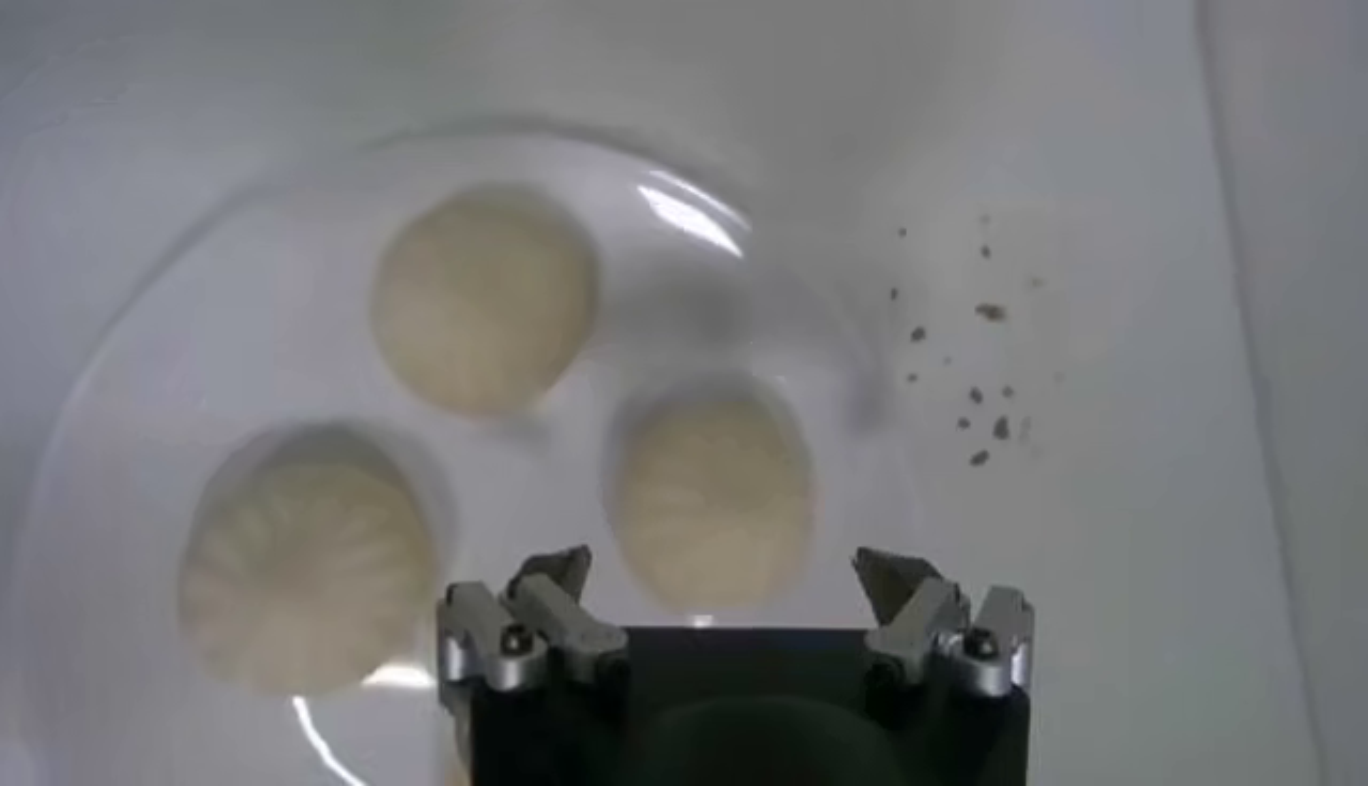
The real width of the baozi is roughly 8.2 centimeters.
